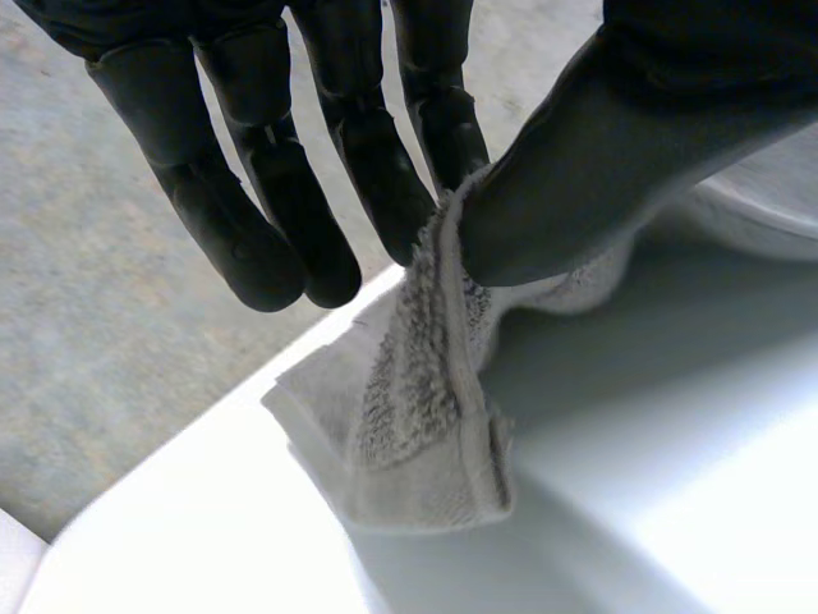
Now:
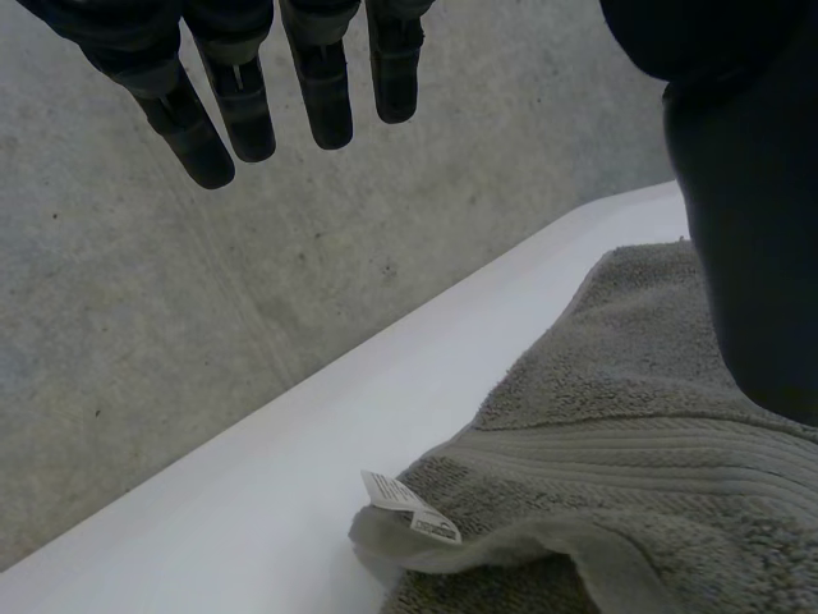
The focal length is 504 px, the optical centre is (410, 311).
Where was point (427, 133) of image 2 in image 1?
out of view
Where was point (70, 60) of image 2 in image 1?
out of view
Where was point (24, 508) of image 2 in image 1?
[206, 361]
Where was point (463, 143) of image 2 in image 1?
out of view
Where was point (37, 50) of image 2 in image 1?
out of view
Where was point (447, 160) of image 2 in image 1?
out of view
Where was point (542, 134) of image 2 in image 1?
out of view
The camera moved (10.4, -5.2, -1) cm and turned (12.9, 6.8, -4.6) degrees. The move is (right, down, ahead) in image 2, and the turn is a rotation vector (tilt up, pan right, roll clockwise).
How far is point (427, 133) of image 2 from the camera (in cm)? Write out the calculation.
Same point in image 1: out of view, so can't triangulate
Depth ≈ 80.3 cm
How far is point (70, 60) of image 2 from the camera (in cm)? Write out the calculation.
Same point in image 1: out of view, so can't triangulate
Depth ≈ 57.0 cm
